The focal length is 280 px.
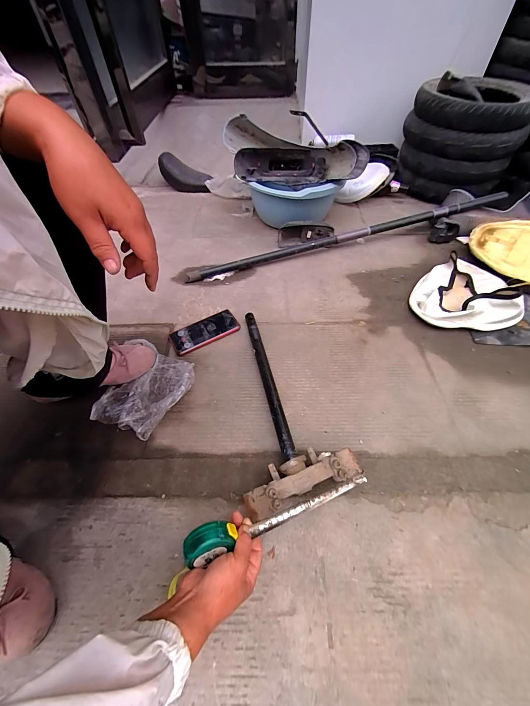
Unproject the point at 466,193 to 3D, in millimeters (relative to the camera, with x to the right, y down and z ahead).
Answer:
(680, -538, 952)

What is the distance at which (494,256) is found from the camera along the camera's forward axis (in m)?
0.792

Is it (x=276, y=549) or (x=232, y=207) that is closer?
(x=276, y=549)

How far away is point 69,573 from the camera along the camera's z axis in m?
0.410

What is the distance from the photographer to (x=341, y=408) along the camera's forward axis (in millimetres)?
567

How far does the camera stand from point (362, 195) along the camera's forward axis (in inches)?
39.72

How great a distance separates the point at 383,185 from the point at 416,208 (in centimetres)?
15.6

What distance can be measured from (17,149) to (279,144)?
821 mm

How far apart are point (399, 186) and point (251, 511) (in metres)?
1.183

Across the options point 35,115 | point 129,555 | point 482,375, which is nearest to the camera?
point 35,115

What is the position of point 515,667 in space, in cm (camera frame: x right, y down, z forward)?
(31.2, 39.2, 35.1)

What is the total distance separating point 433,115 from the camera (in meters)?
0.937

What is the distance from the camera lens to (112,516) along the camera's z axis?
45.5cm

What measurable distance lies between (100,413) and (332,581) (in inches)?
18.59

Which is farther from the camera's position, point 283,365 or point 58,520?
point 283,365

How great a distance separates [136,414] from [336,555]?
413 mm

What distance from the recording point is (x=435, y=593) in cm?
39.5

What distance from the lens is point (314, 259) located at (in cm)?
85.5

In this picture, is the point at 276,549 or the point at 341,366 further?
the point at 341,366

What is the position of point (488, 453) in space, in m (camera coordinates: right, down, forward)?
(0.404, 0.182, 0.511)

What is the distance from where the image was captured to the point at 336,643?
0.366 meters

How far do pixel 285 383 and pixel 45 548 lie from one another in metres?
0.478

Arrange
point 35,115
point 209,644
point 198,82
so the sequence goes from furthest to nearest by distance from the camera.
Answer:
1. point 198,82
2. point 209,644
3. point 35,115
